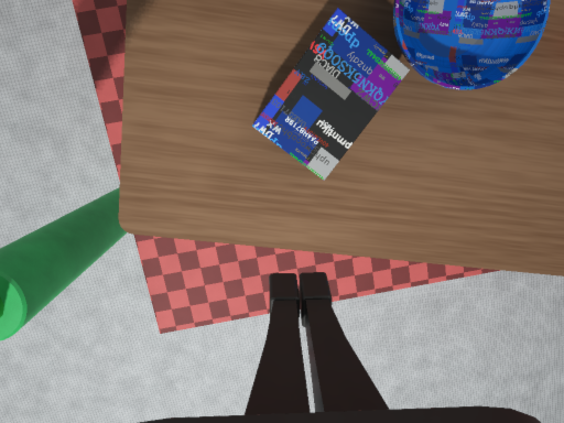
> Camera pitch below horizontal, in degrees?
77 degrees
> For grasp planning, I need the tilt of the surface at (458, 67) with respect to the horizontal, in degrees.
41 degrees
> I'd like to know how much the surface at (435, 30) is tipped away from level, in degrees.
0 degrees
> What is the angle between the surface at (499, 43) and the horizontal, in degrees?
45 degrees
